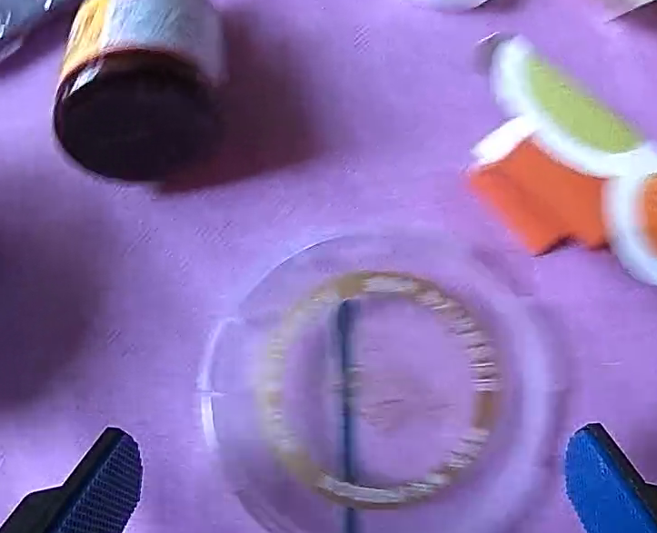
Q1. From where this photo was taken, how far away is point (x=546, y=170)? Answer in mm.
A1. It's about 117mm away.

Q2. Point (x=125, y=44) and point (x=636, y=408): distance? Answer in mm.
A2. ~155mm

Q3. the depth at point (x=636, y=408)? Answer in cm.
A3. 12.8cm, roughly.

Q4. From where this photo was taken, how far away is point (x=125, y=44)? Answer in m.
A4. About 0.112m from the camera.

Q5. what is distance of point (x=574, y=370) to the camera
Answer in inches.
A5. 5.2in from the camera.

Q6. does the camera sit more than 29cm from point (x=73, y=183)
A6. nope

